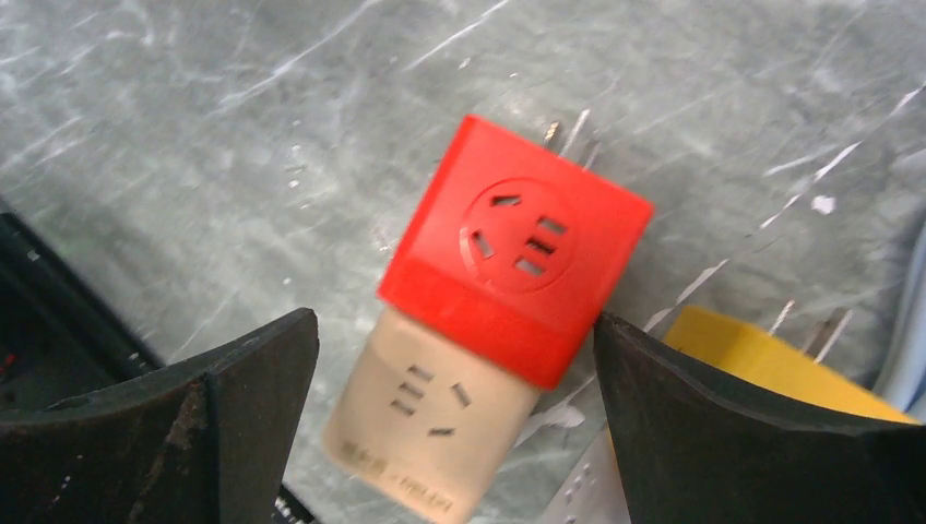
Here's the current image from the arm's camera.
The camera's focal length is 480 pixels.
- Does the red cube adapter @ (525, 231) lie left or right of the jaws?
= right
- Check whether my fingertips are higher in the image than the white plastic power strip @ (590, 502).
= yes
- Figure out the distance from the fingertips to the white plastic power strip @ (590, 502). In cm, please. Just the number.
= 11.7
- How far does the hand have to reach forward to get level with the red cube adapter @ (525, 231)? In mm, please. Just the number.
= 7
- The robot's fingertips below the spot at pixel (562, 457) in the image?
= no
